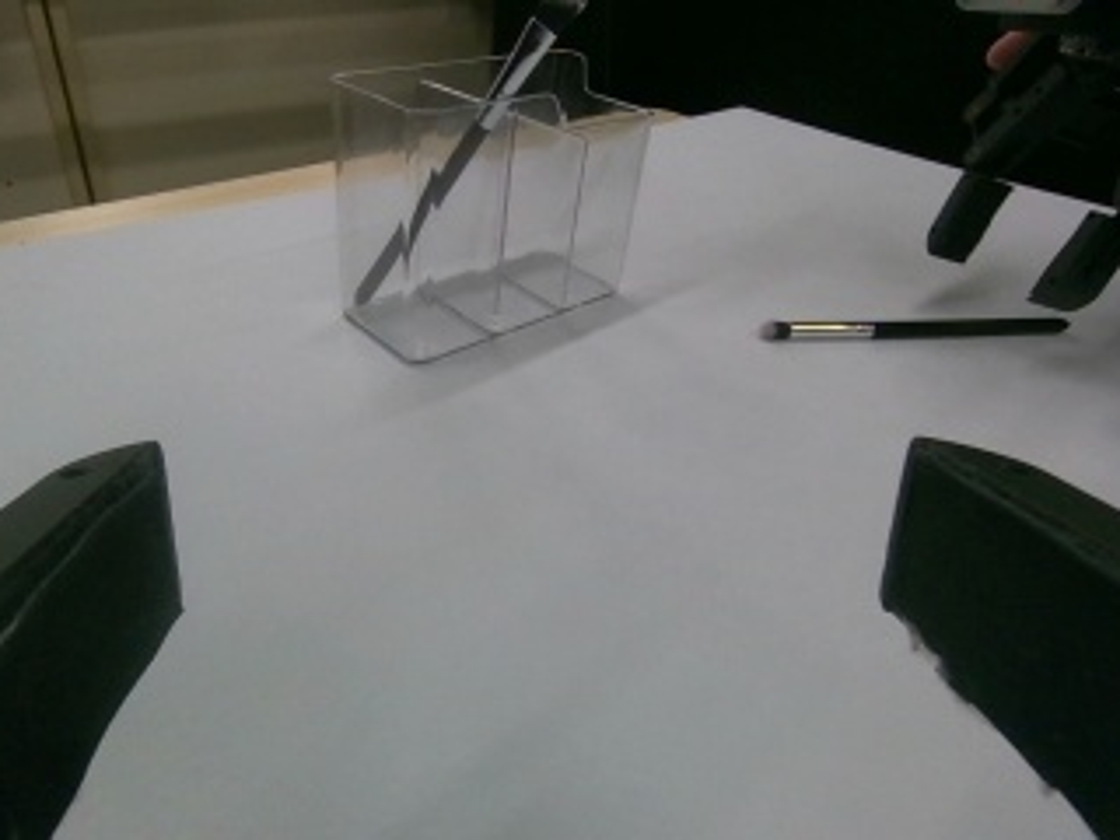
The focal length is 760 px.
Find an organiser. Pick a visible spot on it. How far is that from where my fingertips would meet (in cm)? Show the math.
Where the fingertips would meet: at (517, 470), depth ≈ 11.4 cm
Organiser: at (484, 183), depth ≈ 28.0 cm
Ahead = object depth - fingertip depth = 28.0 - 11.4 = 16.6 cm
Right of the fingertips ≈ 0.2 cm
Down from the fingertips ≈ -9.5 cm
Total distance = √(ahead² + right² + down²) = √(16.6² + 0.2² + (-9.5)²) = 19.1 cm
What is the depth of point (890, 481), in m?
0.265
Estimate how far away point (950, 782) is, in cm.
17.5
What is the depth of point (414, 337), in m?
0.300
